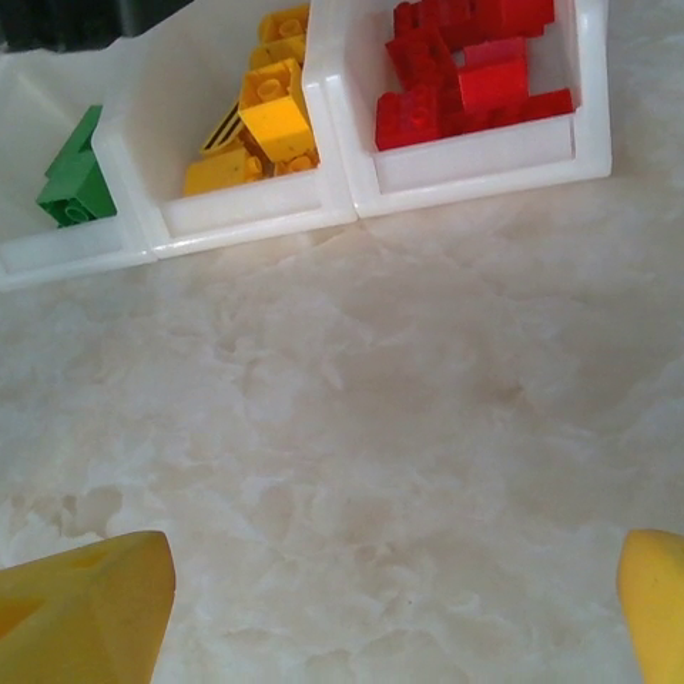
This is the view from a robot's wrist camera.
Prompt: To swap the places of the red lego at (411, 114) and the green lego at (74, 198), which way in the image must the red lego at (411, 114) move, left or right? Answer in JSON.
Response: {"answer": "left"}

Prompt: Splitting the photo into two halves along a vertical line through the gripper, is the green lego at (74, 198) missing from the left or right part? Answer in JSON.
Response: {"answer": "right"}

